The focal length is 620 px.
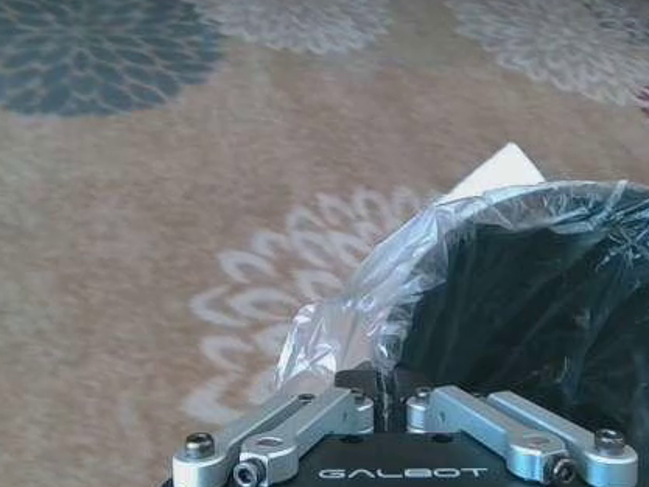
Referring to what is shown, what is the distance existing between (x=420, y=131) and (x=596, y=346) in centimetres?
55.5

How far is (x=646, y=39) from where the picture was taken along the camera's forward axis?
1.11 m

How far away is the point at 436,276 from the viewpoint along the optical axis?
0.681ft

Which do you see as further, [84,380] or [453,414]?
[84,380]

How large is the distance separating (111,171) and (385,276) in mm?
501

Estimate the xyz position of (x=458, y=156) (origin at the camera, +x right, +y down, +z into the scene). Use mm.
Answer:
(168, -109, 761)

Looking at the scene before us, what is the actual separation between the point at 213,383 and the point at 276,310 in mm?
90

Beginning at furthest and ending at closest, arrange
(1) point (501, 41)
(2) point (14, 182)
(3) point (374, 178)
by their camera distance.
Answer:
(1) point (501, 41)
(3) point (374, 178)
(2) point (14, 182)

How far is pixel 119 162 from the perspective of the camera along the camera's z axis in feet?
2.15

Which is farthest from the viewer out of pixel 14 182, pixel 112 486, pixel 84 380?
pixel 14 182

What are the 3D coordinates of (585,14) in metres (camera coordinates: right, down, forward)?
(0.498, -0.436, 1.142)

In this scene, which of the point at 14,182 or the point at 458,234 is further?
the point at 14,182

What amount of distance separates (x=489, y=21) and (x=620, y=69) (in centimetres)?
23.4

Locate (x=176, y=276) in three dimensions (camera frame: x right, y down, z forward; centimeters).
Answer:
(-13.3, 3.0, 56.3)

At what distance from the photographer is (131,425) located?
0.46 m

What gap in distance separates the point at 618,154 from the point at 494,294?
70.0cm

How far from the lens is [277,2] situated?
0.96 m

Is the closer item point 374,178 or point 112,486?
point 112,486

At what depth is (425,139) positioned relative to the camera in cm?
77.3

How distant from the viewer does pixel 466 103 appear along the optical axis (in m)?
0.85

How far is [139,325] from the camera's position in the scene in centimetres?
52.2

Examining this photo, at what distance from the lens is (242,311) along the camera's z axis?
21.59 inches

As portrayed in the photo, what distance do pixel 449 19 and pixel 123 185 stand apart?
65.4 cm
